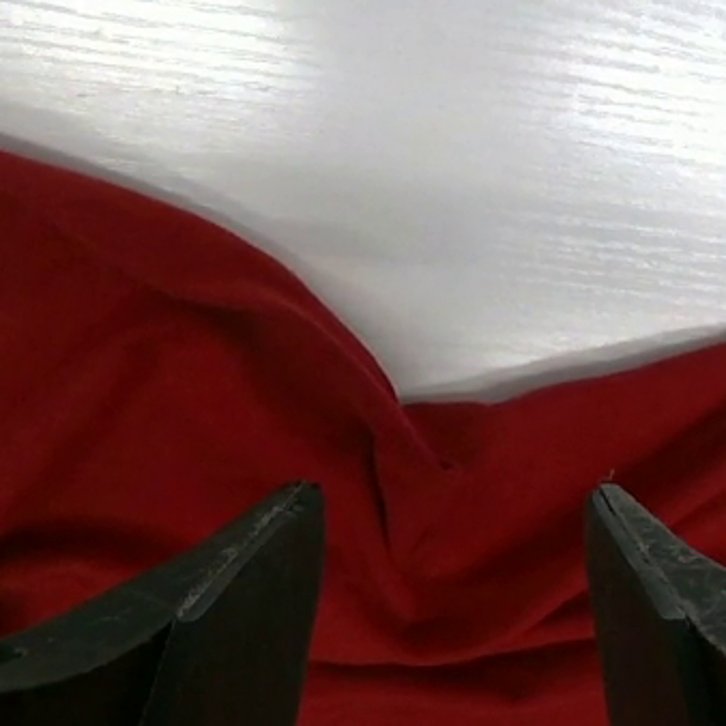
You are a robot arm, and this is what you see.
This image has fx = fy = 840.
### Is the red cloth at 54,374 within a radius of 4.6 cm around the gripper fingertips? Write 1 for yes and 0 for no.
0

